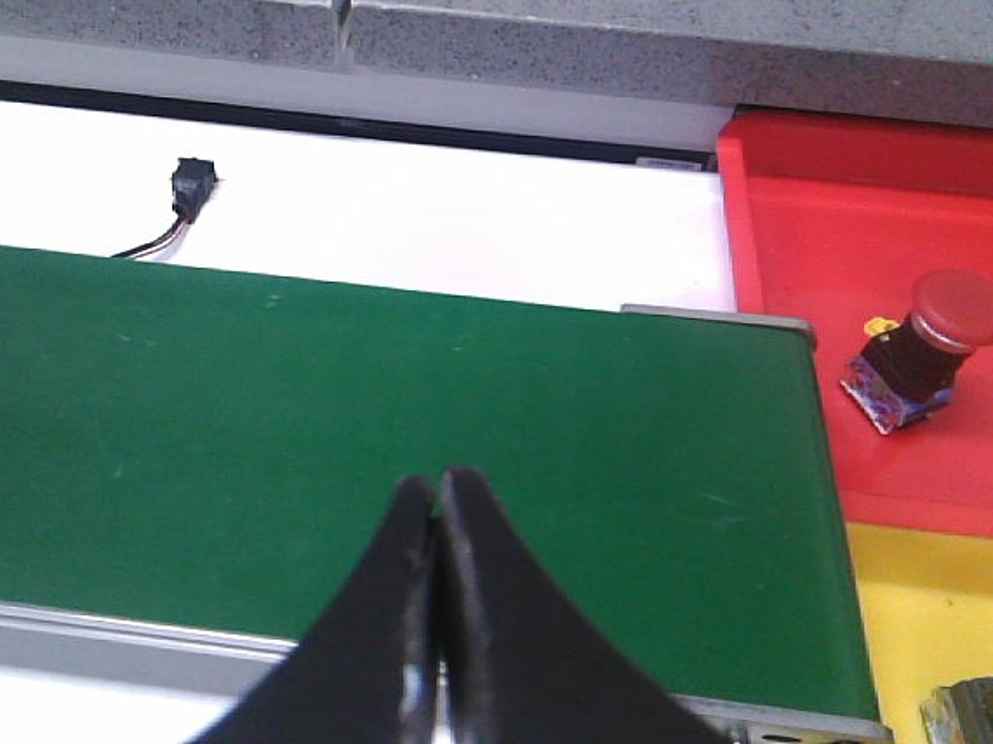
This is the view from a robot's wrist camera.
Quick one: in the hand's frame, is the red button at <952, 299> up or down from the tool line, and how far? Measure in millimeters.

In gripper coordinates, the vertical correction needed to align with the red button at <952, 299> is 50 mm down.

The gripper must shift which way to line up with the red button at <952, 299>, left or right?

Right, that's it.

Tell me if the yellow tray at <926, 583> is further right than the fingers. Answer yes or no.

Yes.

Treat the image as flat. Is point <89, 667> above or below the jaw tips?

Point <89, 667> appears below the jaw tips in the image.

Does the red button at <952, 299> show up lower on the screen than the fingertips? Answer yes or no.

No.

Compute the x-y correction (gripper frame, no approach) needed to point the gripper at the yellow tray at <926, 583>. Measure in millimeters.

Move the gripper 195 mm to the right and 156 mm down.

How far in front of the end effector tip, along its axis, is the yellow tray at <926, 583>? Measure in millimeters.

Approximately 191 mm.

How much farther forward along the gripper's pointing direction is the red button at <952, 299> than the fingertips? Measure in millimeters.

Looks like 234 mm.

